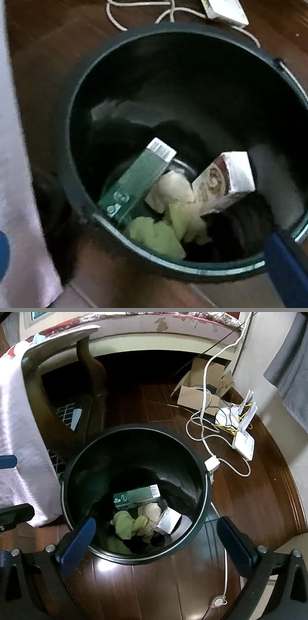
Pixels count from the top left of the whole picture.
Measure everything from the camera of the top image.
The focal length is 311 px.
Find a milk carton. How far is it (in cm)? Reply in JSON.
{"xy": [224, 179], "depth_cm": 36.5}
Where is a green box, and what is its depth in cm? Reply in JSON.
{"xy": [136, 177], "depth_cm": 41.9}
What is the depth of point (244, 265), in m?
0.19
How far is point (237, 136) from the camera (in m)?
0.38
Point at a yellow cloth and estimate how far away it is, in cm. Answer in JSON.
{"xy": [160, 235], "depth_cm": 38.8}
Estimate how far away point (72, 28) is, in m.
0.61
